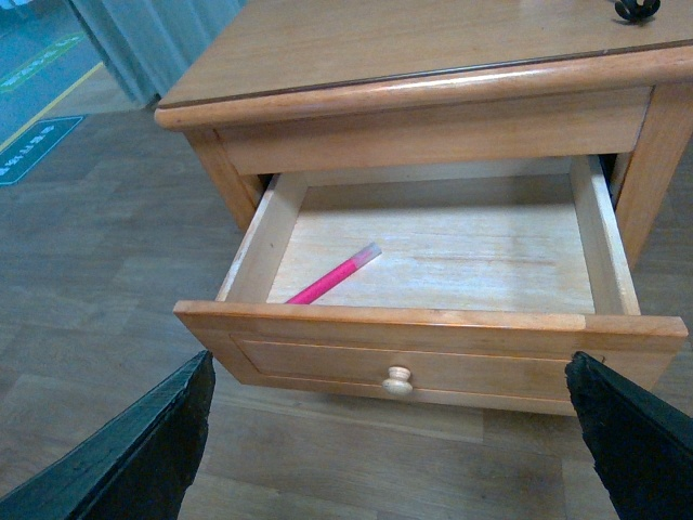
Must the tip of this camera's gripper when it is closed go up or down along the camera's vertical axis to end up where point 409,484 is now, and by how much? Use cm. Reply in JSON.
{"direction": "down", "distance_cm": 28.5}

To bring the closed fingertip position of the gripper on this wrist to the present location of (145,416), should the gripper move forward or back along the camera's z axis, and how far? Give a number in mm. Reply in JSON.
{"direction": "back", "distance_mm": 26}

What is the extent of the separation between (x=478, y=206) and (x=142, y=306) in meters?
0.788

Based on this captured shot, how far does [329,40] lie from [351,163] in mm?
122

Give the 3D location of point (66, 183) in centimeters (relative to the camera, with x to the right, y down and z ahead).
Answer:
(-92.5, -26.9, 140.8)

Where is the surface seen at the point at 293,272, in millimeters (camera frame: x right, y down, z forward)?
(-61, 8, 496)

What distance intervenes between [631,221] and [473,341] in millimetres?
241

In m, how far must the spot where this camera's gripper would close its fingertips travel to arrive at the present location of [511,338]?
0.212

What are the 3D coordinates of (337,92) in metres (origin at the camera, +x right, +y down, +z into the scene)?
(-0.008, -0.145, 0.360)

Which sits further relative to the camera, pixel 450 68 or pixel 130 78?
pixel 130 78

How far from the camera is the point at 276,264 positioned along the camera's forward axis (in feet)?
1.642

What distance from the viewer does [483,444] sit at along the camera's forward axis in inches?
23.96

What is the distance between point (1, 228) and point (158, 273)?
701mm

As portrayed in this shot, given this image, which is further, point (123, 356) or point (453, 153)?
point (123, 356)

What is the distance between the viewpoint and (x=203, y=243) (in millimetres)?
1049

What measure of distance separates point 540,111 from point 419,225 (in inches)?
7.22

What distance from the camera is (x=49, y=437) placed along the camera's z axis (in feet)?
2.633

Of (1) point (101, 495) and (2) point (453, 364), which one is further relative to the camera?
(2) point (453, 364)

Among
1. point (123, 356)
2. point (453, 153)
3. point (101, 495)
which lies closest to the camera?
point (101, 495)

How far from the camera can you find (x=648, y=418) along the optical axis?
0.076 m

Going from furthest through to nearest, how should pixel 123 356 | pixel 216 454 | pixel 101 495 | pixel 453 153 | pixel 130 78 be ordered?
pixel 130 78 → pixel 123 356 → pixel 216 454 → pixel 453 153 → pixel 101 495

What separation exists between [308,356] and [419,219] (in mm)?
218

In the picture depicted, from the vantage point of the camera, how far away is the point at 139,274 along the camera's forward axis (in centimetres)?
103.4

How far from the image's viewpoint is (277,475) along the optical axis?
653 millimetres

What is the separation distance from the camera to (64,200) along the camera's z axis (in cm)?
133.5

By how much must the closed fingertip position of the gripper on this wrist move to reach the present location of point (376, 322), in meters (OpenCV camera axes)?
(0.012, 0.017, 0.202)

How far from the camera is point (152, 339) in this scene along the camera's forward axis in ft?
2.938
